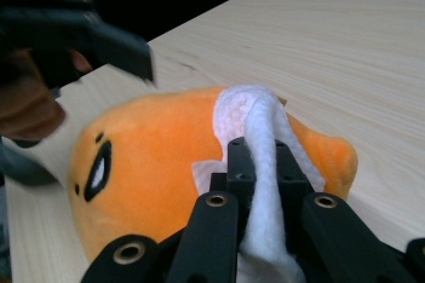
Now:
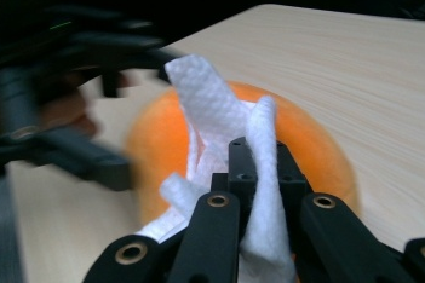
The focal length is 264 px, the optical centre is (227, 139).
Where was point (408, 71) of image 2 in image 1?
[417, 40]
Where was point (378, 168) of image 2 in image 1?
[383, 146]
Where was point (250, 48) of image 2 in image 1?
[246, 30]
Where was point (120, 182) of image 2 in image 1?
moved
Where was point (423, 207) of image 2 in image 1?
out of view
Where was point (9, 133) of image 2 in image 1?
out of view
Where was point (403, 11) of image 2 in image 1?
out of view
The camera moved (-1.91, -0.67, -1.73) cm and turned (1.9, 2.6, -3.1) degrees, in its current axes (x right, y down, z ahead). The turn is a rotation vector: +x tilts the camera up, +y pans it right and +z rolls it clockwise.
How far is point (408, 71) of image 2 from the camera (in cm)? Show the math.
In image 1: (417, 40)
Lens distortion: small
Corrected for the turn = (417, 40) rotated by (-1.9, -2.6, 3.1) degrees = (402, 62)
Shift in y = 62 - 71 = -9 px, too small to triangulate
Depth by eye ≈ 32.2 cm
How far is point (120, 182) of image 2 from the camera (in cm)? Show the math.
In image 1: it moved, so can't triangulate
Depth by eye ≈ 11.4 cm
